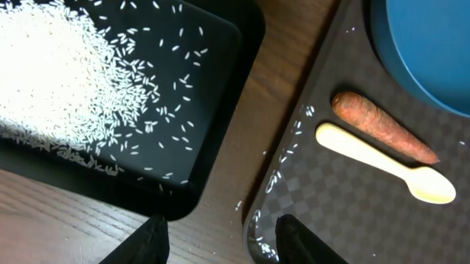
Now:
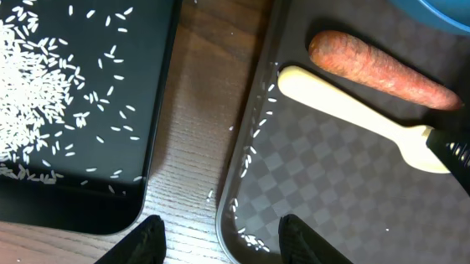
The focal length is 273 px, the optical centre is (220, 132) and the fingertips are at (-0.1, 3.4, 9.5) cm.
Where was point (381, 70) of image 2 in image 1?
[384, 126]
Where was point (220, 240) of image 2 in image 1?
[245, 245]
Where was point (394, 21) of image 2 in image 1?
[393, 91]
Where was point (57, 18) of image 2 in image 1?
[149, 46]
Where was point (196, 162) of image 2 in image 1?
[231, 175]
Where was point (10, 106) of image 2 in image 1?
[96, 106]
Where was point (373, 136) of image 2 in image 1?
[371, 174]
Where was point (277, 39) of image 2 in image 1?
[311, 91]
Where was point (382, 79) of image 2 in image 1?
[383, 132]
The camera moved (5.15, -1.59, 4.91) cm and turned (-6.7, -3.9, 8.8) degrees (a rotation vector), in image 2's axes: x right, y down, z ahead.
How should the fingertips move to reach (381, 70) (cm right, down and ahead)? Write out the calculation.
Same point in image 1: (384, 126)
Lens distortion: small
Without the rotation = (384, 126) rotated by (6.7, 3.9, -8.8) degrees = (408, 65)
Disparity in x = 408 - 381 = 27 px
Pixels from centre = 408 - 220 = 188 px
Depth = (focal length * move right - pixels from centre * move ahead) / disparity = (273 * 5.15 - 188 * 4.91) / 27 = (1405.95 - 923.08) / 27 = 482.87 / 27 = 17.9 cm
Right of the camera ~ 10.7 cm
Down from the camera ~ -4.1 cm
Offset = (right, down, depth) - fingertips = (10.7, -4.1, 17.9) - (-0.1, 3.4, 9.5) = (10.8, -7.5, 8.4) cm
Is that point where the fingertips would close? no
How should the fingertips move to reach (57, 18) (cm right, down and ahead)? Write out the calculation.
Same point in image 1: (149, 46)
Lens distortion: small
Without the rotation = (149, 46) rotated by (6.7, 3.9, -8.8) degrees = (151, 22)
Disparity in x = 151 - 57 = 94 px
Pixels from centre = 151 - 220 = -69 px
Depth = (focal length * move right - pixels from centre * move ahead) / disparity = (273 * 5.15 - (-69) * 4.91) / 94 = (1405.95 - (-338.79)) / 94 = 1744.74 / 94 = 18.6 cm
Right of the camera ~ -11.2 cm
Down from the camera ~ -7.9 cm
Offset = (right, down, depth) - fingertips = (-11.2, -7.9, 18.6) - (-0.1, 3.4, 9.5) = (-11.1, -11.3, 9.1) cm
Is that point where the fingertips would close? no
